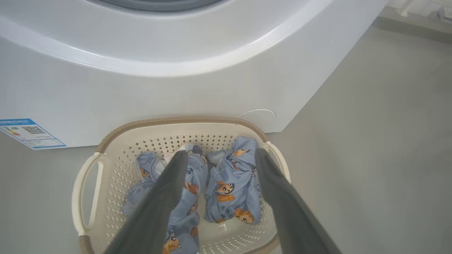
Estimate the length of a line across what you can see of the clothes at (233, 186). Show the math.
True size ≈ 14.6 cm
Edge pixels: (233, 141), (233, 217)
Size in the image = 217 - 141 = 76 px
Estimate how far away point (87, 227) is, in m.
0.21
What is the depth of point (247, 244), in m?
0.27
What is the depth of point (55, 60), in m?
0.19
